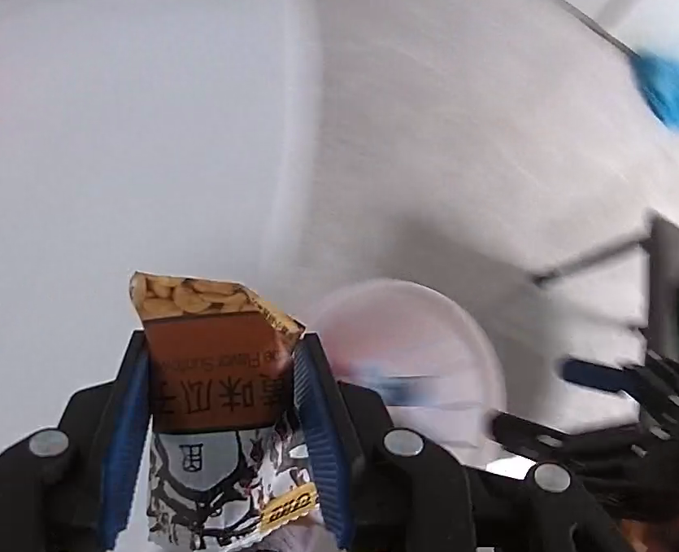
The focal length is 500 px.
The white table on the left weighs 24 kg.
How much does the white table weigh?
The white table weighs 24 kg.
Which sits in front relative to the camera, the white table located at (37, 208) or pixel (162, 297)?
Pixel (162, 297)
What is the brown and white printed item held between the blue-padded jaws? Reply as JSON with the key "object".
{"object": "snack packet"}
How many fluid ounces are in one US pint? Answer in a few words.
16 US fluid ounces
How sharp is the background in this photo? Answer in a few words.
Blurry, with visible motion blur
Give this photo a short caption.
Gripper holding a snack packet near a bin
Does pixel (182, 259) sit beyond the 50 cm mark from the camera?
Nope
